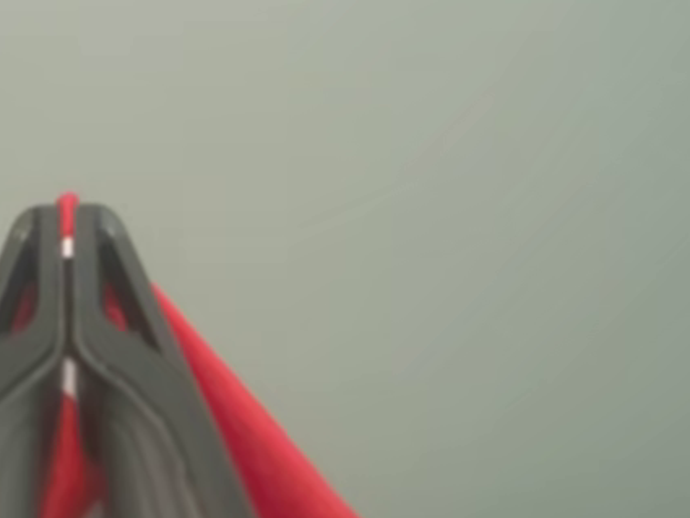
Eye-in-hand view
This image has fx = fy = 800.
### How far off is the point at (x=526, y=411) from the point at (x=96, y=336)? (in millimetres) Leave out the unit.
653

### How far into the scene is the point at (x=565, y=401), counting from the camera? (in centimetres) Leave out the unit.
71.0

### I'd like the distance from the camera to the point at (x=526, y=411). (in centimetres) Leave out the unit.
70.4

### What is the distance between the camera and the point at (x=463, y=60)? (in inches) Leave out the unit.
24.3

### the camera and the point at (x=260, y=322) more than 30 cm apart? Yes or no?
yes

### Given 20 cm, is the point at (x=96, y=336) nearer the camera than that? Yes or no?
yes

